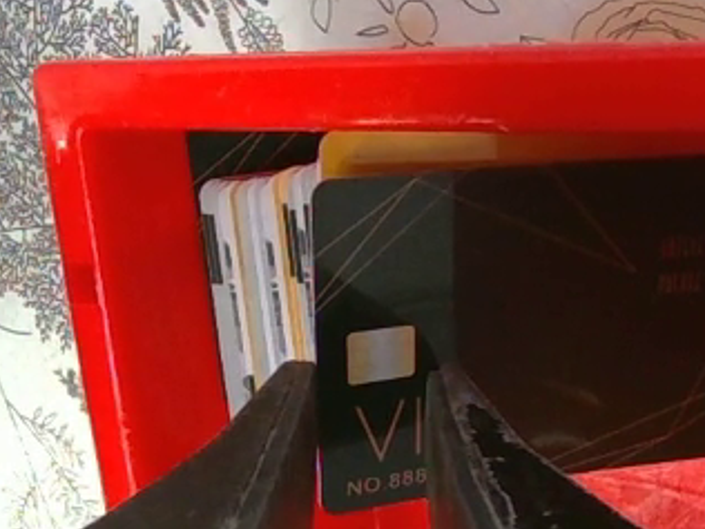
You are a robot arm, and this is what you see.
Give me the depth of pixel 567,436.
~16.1 cm

Give me the depth of pixel 277,41.
~21.7 cm

Give me the depth of pixel 391,335.
~15.1 cm

Give me the depth of pixel 536,159.
~14.8 cm

Give me the depth of pixel 652,293.
~15.6 cm

Give me the depth of pixel 32,409.
~29.6 cm

Pixel 253,472 — depth?
~9.7 cm

distance from pixel 536,159 to pixel 391,335?
~3.5 cm

